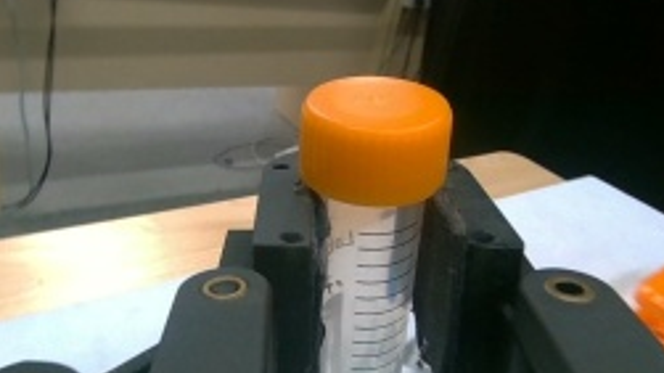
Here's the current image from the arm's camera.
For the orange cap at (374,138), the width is 2.4 centimetres.
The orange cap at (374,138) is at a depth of 8.5 centimetres.
